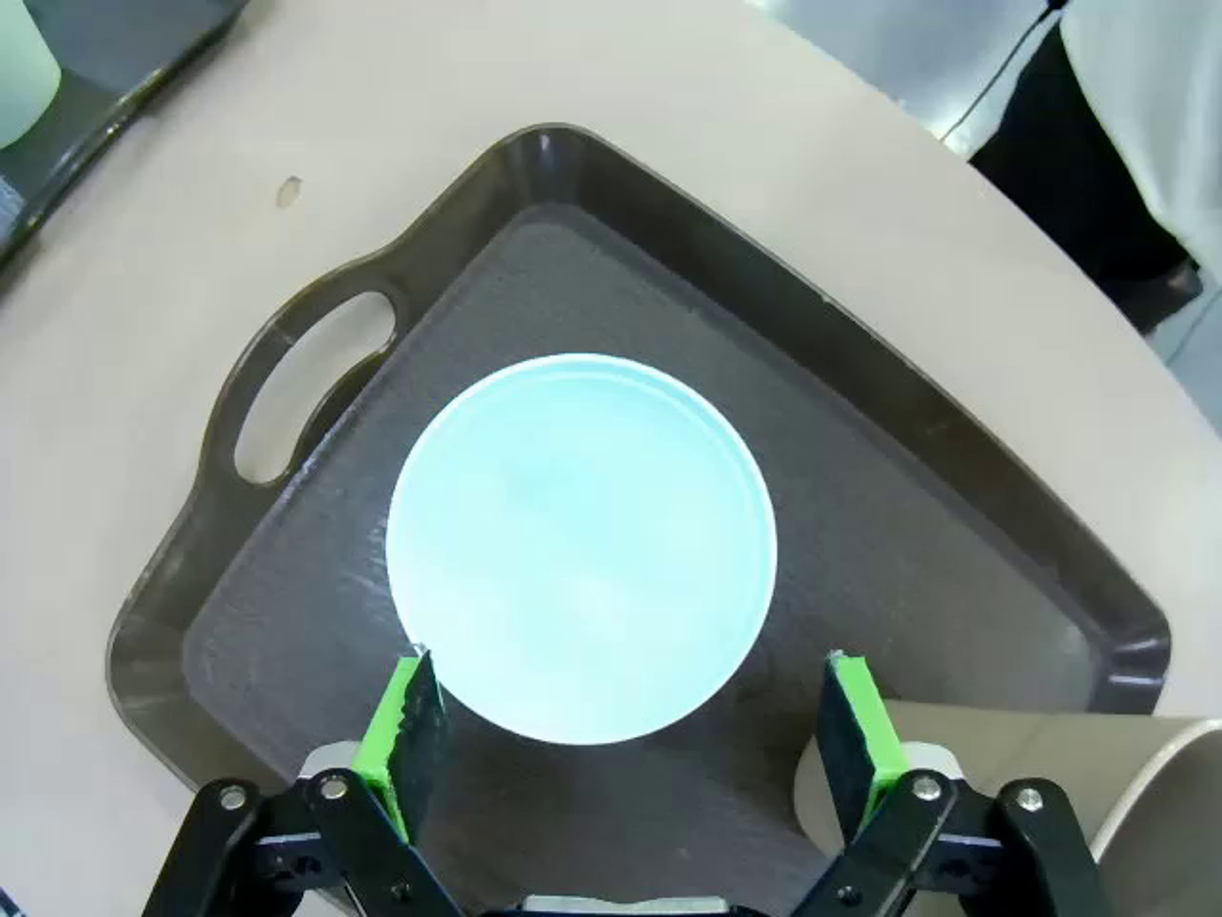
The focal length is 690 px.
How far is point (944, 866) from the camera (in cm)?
8.5
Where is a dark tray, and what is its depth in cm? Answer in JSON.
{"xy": [930, 562], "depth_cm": 26.5}
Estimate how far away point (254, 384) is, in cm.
21.5
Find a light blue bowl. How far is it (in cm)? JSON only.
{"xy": [583, 526], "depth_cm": 19.7}
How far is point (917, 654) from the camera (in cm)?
25.7
